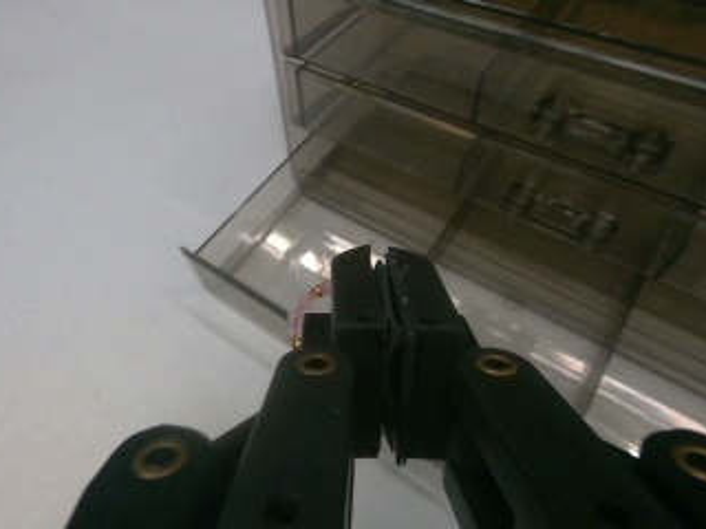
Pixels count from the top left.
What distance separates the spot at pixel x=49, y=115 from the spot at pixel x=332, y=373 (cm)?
29.5 centimeters
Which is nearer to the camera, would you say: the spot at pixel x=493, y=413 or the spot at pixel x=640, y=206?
the spot at pixel x=493, y=413
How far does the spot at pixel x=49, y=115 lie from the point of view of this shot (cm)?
27.8 centimeters
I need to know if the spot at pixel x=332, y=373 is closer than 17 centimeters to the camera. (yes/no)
yes
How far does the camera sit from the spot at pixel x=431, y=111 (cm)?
16.2 centimeters
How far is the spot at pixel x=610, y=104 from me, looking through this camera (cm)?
12.6 centimeters
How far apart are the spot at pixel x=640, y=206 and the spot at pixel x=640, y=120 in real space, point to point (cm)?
2.8 centimeters
